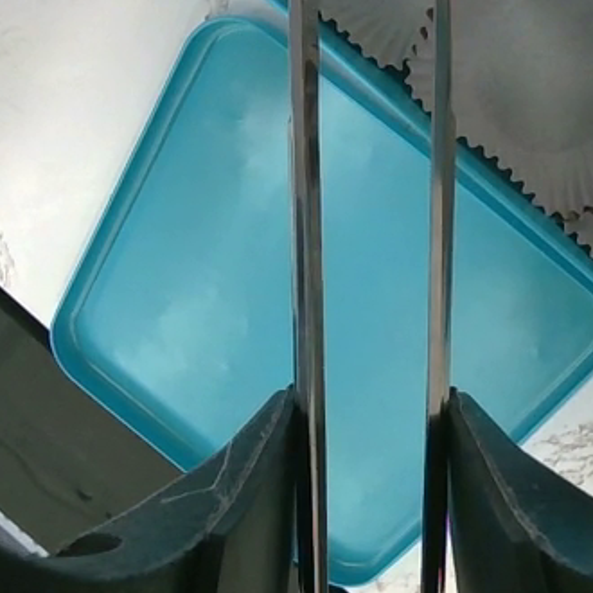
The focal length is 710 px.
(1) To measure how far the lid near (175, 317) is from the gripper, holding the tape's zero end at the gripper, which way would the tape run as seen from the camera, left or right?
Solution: left
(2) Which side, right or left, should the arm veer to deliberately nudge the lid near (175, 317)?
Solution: left
